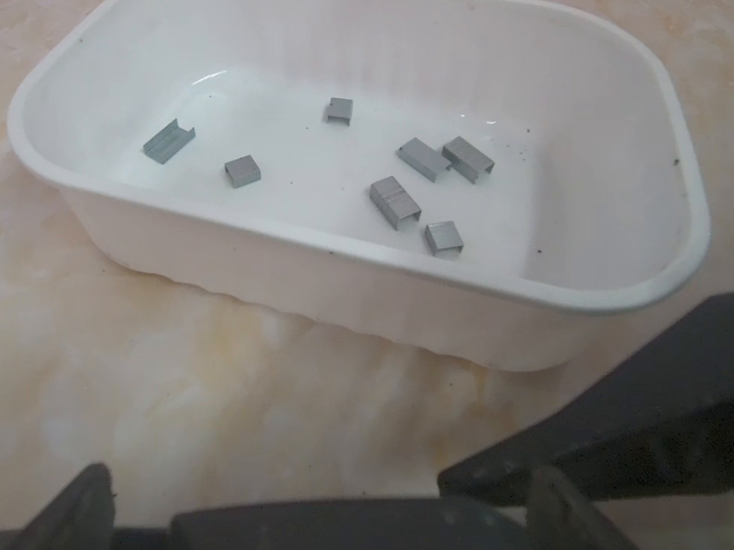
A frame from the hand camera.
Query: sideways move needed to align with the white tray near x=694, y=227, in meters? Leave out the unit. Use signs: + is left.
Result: -0.117
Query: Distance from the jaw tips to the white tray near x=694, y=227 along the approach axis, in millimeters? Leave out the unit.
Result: 71
